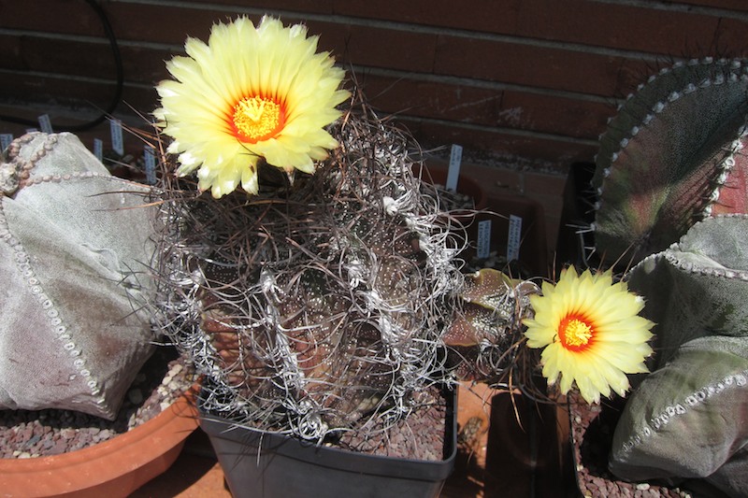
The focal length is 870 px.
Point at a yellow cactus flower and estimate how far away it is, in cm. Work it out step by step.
Location: (249, 103)
Edges: (168, 148), (333, 65)
Apparent span = sqrt((333 - 168)^2 + (148 - 65)^2) = 185 px
True span ≈ 8.4 cm
Depth = focal length * true span / apparent span = 870 * 8.4 / 185 = 39.5 cm
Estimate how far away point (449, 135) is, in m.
0.869
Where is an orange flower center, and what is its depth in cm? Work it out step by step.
Location: (257, 119)
Edges: (232, 123), (284, 113)
Apparent span = sqrt((284 - 232)^2 + (123 - 113)^2) = 53 px
True span ≈ 2.5 cm
Depth = focal length * true span / apparent span = 870 * 2.5 / 53 = 41.0 cm
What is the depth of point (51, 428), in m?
0.549
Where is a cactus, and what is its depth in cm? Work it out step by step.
Location: (313, 287)
Edges: (204, 371), (434, 194)
Apparent span = sqrt((434 - 204)^2 + (371 - 194)^2) = 290 px
True span ≈ 14.9 cm
Depth = focal length * true span / apparent span = 870 * 14.9 / 290 = 44.7 cm
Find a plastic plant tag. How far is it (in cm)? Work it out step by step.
Location: (453, 167)
Edges: (451, 190), (456, 144)
Apparent span = sqrt((456 - 451)^2 + (190 - 144)^2) = 46 px
True span ≈ 3.7 cm
Depth = focal length * true span / apparent span = 870 * 3.7 / 46 = 70.0 cm
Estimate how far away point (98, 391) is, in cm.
50.8
